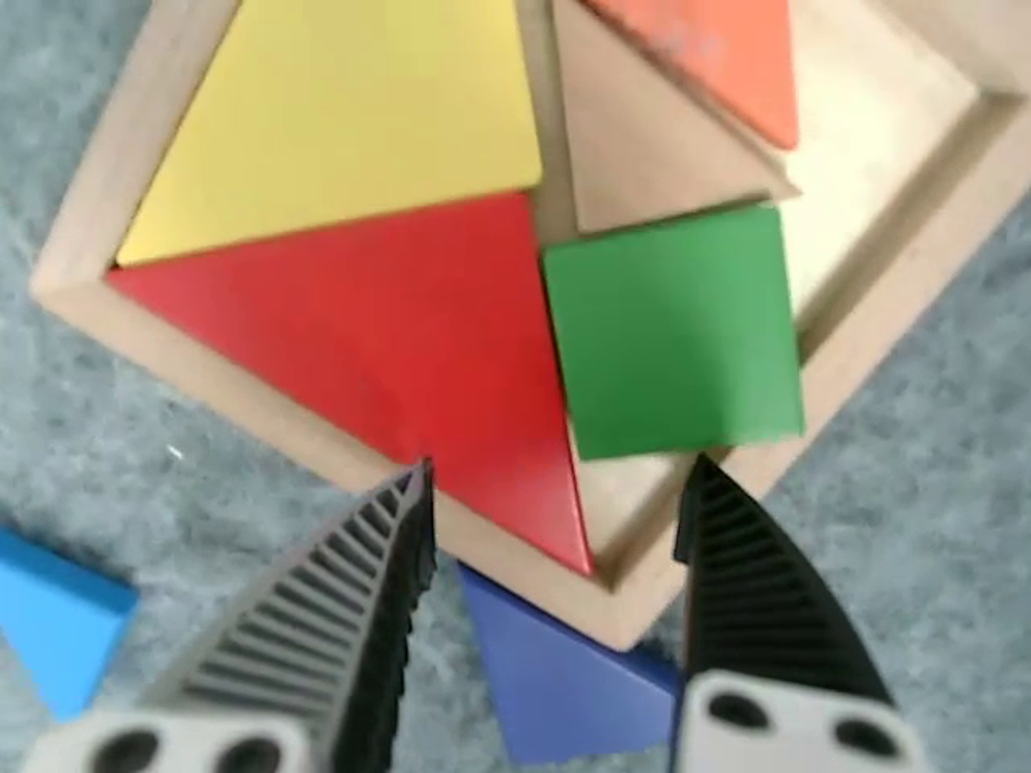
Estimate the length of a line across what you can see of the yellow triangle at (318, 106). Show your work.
True size ≈ 5.0 cm
Endpoints: (178, 134), (524, 66)
Size in pixels = √((524 - 178)² + (134 - 66)²) = 353 px
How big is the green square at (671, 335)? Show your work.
True size ≈ 3.4 cm
Endpoints: (559, 351), (792, 318)
Size in pixels = √((792 - 559)² + (351 - 318)²) = 235 px
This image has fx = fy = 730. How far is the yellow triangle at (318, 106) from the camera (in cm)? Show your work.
Distance = focal length × true size / size in pixels = 730 × 5.0 / 353 = 10.3 cm
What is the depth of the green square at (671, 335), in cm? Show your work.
Distance = focal length × true size / size in pixels = 730 × 3.4 / 235 = 10.6 cm
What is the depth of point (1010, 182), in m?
0.105
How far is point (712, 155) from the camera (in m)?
0.101
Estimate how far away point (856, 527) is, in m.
0.130
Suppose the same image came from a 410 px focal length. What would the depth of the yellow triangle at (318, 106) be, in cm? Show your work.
Distance = focal length × true size / size in pixels = 410 × 5.0 / 353 = 5.8 cm
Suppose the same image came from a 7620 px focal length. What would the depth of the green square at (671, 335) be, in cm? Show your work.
Distance = focal length × true size / size in pixels = 7620 × 3.4 / 235 = 110.2 cm
